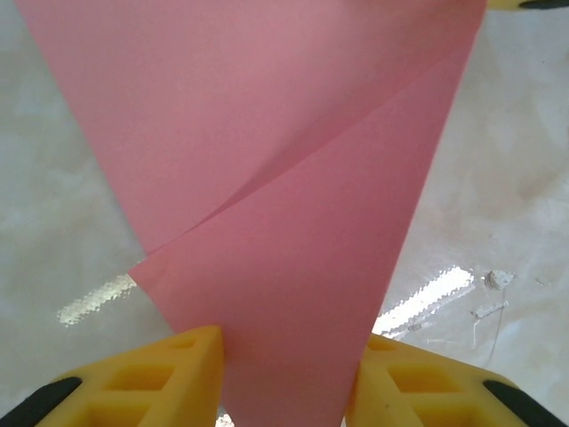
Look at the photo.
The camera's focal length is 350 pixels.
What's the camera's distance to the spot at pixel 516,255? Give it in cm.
11 cm
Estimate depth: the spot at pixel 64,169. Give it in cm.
10 cm
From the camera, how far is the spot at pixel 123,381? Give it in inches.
3 in
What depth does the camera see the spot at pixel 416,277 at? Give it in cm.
11 cm
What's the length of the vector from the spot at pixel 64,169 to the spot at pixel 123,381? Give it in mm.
64 mm
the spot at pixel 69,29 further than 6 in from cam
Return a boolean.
False
